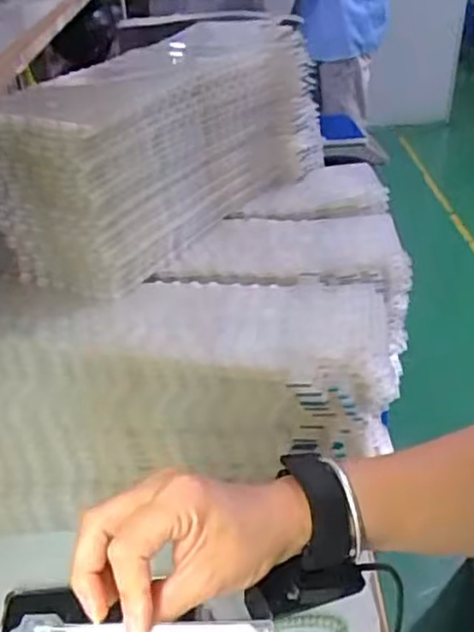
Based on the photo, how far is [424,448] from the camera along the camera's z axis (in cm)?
40.4

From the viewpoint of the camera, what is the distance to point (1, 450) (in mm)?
600

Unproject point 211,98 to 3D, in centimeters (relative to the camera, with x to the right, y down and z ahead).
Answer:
(-2.7, -23.3, 71.3)

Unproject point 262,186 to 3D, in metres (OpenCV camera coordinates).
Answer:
(0.033, -0.168, 0.860)

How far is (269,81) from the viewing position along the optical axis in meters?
0.807

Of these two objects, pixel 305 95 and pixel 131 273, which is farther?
pixel 305 95

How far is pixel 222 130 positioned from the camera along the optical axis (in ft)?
2.457

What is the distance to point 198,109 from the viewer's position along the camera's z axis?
698 mm

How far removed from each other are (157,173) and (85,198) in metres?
0.101

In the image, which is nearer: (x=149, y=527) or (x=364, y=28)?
(x=149, y=527)

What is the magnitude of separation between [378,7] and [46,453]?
6.613ft

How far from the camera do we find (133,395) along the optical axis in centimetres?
59.3

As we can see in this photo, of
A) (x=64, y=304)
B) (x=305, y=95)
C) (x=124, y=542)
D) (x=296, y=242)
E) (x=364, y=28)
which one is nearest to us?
(x=124, y=542)

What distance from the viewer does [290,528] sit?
13.76 inches

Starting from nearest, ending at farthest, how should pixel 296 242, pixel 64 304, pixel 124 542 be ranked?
pixel 124 542 < pixel 64 304 < pixel 296 242

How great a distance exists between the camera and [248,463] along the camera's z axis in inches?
23.41

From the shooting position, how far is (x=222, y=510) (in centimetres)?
32.8

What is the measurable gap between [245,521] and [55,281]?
1.344 ft

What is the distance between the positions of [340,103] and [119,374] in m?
2.145

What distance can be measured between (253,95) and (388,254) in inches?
9.96

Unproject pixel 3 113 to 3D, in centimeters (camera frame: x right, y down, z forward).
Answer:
(-20.9, -18.1, 59.2)

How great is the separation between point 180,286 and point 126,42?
1.081 metres
